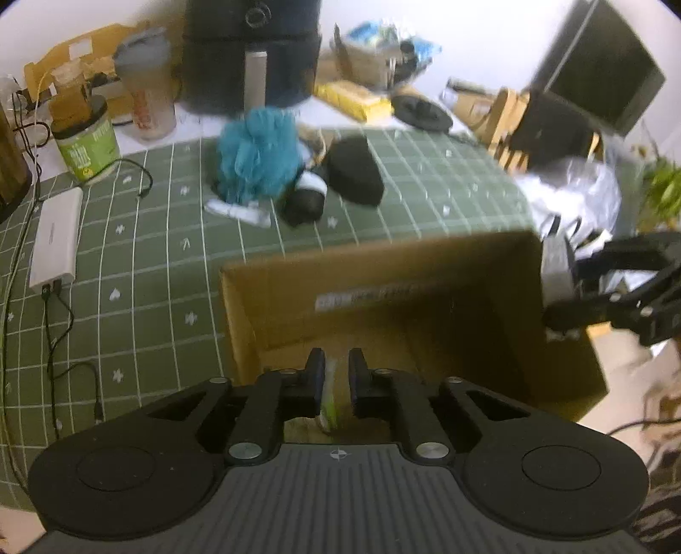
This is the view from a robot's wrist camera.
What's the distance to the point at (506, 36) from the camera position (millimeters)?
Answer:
724
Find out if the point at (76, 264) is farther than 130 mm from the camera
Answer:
Yes
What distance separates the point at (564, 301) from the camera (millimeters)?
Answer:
155
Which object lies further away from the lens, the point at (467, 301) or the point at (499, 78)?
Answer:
point at (499, 78)
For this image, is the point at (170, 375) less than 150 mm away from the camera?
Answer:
No
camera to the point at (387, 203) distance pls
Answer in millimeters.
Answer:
452
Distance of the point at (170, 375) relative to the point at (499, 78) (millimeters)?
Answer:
1334
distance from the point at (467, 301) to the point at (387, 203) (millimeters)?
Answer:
190
